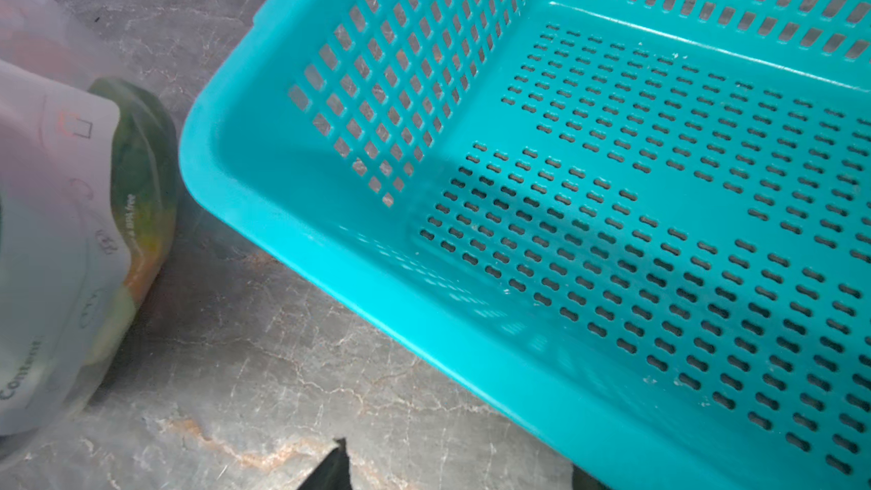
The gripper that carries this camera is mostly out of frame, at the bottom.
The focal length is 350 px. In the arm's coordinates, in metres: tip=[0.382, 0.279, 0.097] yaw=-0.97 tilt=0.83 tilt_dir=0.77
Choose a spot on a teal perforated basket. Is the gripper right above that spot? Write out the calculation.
Teal perforated basket: pixel (336, 272)
Spot straight below the gripper: (485, 438)
Gap right in the picture ≈ -0.028 m
Gap up in the picture ≈ 0.046 m
Picture right, in the arm's axes = (cos(yaw), sin(yaw)) = (cos(-0.97), sin(-0.97)) = (0.565, -0.825)
Picture up, in the arm's axes = (-sin(yaw), cos(yaw)) = (0.825, 0.565)
Move = gap right × picture right + gap up × picture up = -0.028 × (0.565, -0.825) + 0.046 × (0.825, 0.565) = (0.022, 0.049) m
New position = tip + move = (0.382, 0.279) + (0.022, 0.049) = (0.404, 0.328) m
Distance to move = √(0.022² + 0.049²) = 0.054 m
Lined up (within 0.02 m)? 0.054 ≥ 0.02, so no
